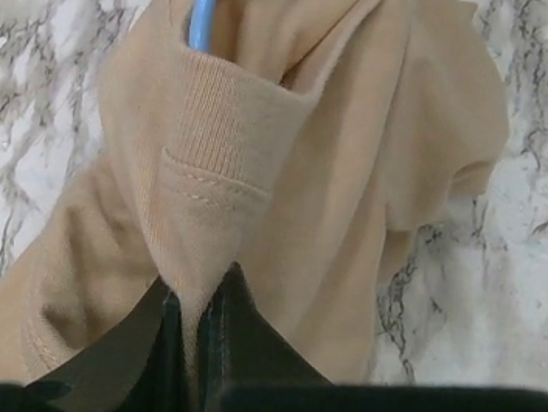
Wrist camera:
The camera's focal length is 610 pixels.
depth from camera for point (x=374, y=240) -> 197 millimetres
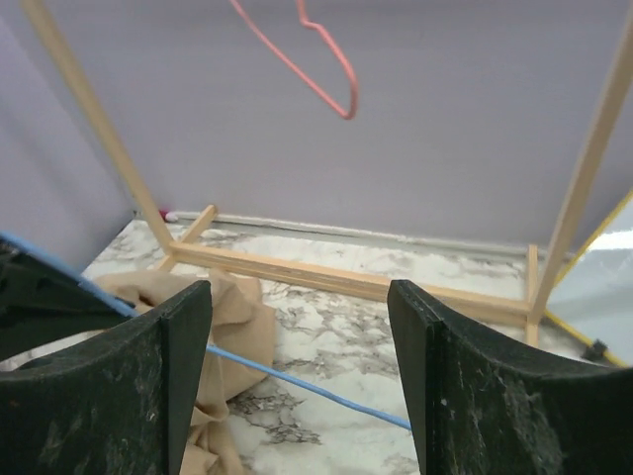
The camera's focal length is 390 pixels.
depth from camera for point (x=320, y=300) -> 604 millimetres
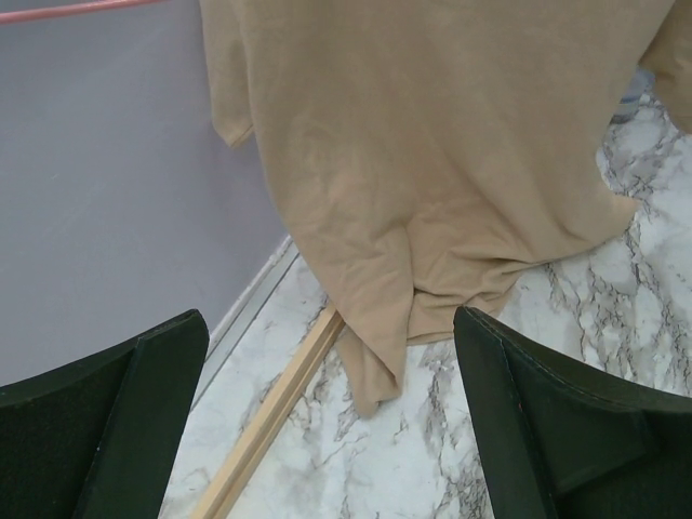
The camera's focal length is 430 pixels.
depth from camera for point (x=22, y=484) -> 65 millimetres
